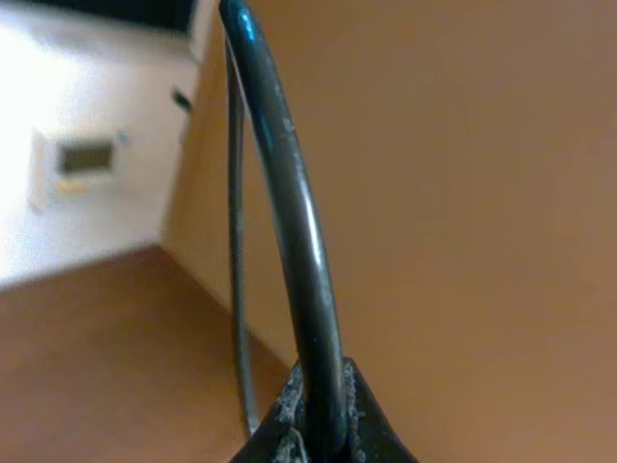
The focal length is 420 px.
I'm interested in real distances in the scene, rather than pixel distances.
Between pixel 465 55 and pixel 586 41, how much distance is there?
0.119 m

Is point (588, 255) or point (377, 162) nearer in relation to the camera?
point (588, 255)

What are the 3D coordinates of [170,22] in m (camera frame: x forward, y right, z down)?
(0.665, -0.217, -0.330)

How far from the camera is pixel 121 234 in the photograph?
30.98 inches

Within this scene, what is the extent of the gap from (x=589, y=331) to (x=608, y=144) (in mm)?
211

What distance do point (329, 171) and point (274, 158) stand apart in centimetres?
54.2

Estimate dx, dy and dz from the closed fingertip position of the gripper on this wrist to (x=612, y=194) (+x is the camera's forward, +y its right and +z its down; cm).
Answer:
(32.4, 31.5, -7.3)

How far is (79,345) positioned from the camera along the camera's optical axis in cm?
62.4

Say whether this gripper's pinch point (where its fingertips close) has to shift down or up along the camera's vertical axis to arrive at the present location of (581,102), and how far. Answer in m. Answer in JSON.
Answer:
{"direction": "up", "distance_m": 0.169}

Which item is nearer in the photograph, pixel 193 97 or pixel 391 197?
pixel 391 197

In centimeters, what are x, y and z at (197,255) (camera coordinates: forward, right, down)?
(81.3, -21.2, 4.5)

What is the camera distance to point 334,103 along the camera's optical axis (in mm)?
574

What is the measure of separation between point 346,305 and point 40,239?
0.484 metres

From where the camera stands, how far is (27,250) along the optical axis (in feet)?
2.157

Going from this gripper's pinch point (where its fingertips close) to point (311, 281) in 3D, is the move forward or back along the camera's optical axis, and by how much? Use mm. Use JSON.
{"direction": "back", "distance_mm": 28}

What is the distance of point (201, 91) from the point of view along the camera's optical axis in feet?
2.347

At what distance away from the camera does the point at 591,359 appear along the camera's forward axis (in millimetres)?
466

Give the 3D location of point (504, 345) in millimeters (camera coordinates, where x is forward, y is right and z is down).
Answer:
(519, 250, 145)

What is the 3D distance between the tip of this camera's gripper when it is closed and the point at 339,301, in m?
0.557

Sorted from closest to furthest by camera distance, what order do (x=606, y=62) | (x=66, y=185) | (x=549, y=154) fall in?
(x=606, y=62) → (x=549, y=154) → (x=66, y=185)

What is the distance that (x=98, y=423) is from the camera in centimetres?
54.5

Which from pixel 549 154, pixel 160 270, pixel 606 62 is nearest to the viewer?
pixel 606 62

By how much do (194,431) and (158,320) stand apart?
0.206 m

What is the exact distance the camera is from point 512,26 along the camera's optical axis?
432 mm

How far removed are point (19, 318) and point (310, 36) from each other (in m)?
0.580

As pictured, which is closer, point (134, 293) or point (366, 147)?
point (366, 147)

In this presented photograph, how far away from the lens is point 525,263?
483 millimetres
